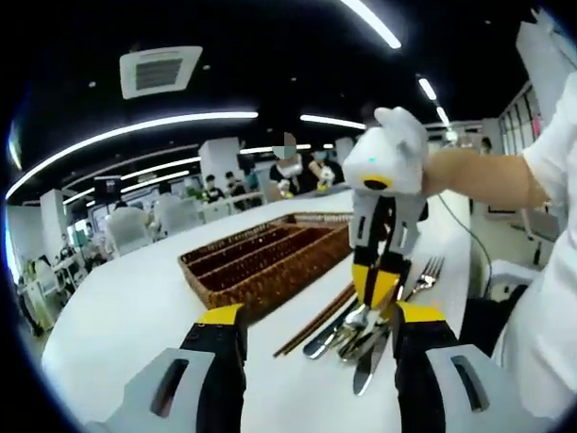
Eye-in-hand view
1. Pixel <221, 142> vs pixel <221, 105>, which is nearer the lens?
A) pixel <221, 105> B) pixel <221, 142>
A
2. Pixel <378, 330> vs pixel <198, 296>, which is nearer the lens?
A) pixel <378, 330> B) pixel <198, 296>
A
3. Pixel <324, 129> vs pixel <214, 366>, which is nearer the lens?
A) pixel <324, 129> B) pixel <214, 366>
B
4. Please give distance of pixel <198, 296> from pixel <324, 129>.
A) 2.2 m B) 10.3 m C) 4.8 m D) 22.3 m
C
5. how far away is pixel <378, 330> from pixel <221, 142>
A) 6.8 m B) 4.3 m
B
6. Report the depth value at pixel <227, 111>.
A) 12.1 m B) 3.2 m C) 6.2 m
B
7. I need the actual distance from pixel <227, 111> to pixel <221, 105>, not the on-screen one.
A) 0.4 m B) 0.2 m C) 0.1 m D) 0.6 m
B
